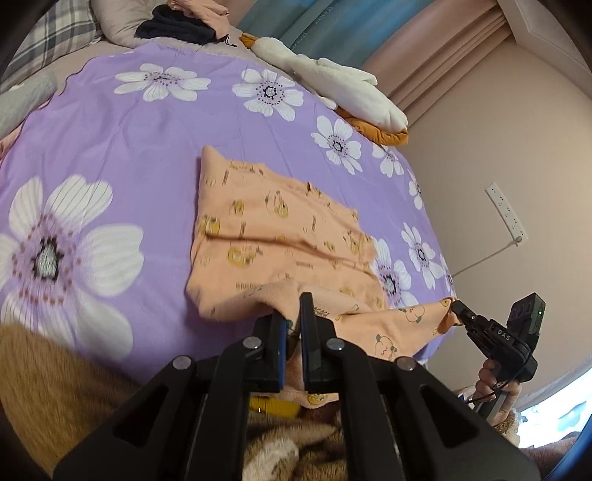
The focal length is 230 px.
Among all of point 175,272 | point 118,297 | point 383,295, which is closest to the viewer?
point 118,297

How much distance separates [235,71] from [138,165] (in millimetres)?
498

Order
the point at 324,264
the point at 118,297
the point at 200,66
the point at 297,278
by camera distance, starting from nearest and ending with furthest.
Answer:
1. the point at 118,297
2. the point at 297,278
3. the point at 324,264
4. the point at 200,66

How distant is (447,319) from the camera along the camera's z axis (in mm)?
254

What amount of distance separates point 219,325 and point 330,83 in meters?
0.870

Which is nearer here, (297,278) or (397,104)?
(297,278)

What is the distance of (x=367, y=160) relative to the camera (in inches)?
31.95

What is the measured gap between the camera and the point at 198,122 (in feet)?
1.199

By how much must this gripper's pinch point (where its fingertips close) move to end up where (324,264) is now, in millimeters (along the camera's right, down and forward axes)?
(44, 1, 223)

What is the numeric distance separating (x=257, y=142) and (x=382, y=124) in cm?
61.8

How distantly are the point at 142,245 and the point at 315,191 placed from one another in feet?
1.118

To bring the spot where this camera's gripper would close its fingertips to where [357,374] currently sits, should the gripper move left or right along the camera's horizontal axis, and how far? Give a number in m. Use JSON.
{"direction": "right", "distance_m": 0.020}

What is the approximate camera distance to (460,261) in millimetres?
1098

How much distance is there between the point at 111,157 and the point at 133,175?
51mm

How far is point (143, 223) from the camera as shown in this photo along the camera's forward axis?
0.213 metres

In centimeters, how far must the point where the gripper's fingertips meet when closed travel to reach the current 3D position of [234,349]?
5.9

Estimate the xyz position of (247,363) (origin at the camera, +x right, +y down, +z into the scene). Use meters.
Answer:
(-0.018, 0.043, 0.071)

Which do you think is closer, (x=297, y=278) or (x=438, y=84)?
(x=297, y=278)

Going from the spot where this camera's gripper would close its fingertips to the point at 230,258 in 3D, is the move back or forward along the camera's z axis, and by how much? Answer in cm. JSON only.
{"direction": "forward", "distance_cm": 13.0}

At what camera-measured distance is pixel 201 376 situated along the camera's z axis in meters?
0.064

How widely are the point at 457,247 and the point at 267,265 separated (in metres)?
1.317

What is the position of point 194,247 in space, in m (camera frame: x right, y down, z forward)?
(-0.115, 0.007, 0.237)

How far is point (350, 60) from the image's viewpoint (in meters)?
1.126

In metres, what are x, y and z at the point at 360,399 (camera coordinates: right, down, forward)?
(0.018, 0.045, 0.052)

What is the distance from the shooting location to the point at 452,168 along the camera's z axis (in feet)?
4.051

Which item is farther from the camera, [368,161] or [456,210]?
[456,210]

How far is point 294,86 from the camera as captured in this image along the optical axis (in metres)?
0.634
